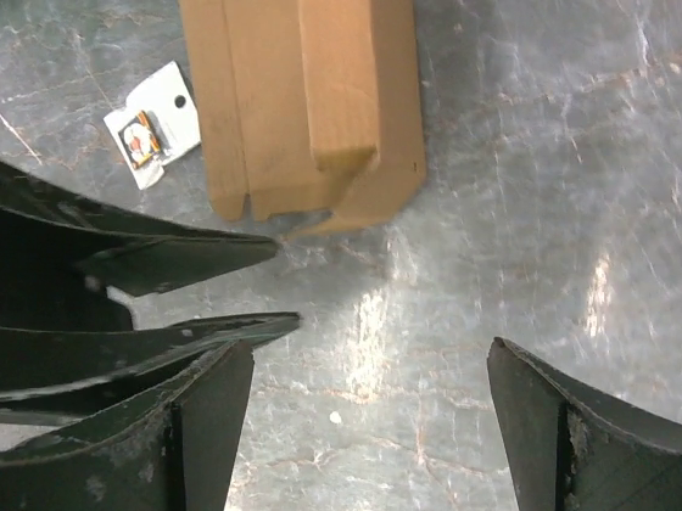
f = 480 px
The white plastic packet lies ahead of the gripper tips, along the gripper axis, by 18.2 centimetres.
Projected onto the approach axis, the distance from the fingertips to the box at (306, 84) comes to 7.8 centimetres.
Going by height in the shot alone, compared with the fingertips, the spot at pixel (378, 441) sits lower.
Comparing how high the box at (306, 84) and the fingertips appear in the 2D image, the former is higher.
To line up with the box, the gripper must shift left.
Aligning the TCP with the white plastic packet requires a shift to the left.
